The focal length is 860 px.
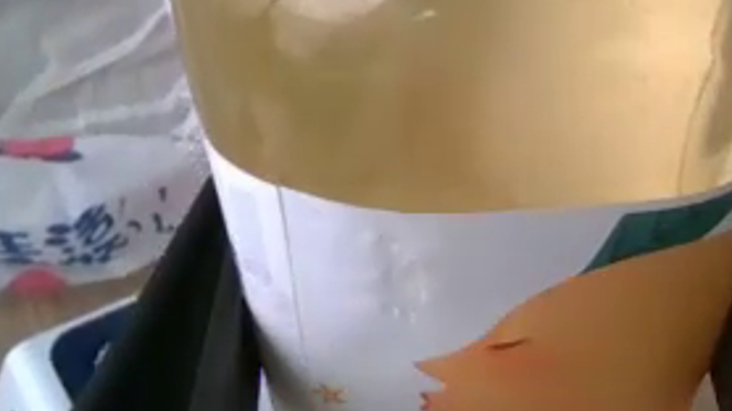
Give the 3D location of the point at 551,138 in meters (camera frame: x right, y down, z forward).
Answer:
(0.016, -0.006, 0.073)

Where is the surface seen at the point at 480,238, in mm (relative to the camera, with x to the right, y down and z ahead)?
(10, 3, 75)

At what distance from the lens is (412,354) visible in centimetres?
8.7

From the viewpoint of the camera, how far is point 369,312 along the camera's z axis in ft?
0.28

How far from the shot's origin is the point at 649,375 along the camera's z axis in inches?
3.69

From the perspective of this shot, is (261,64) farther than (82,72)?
No

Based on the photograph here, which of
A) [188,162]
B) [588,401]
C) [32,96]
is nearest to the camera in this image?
[588,401]

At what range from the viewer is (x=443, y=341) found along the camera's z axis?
85 mm

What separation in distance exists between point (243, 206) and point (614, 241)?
0.04m

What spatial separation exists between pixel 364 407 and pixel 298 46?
4.3 cm

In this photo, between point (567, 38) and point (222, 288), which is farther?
point (222, 288)

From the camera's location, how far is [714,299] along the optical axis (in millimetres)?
91

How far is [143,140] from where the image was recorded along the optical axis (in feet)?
1.14

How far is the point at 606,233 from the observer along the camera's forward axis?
0.08 meters

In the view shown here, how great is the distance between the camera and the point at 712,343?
0.10 metres

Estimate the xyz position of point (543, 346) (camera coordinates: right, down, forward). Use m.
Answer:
(0.018, 0.014, 0.086)

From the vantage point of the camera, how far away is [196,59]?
0.08 m

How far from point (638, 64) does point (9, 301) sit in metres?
0.36

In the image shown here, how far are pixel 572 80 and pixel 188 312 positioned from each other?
49 mm

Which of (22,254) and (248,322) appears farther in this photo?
(22,254)

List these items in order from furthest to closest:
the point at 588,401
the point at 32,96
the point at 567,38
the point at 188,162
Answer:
1. the point at 32,96
2. the point at 188,162
3. the point at 588,401
4. the point at 567,38

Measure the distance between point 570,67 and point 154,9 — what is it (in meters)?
0.47

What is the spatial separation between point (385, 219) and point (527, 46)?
0.02 metres
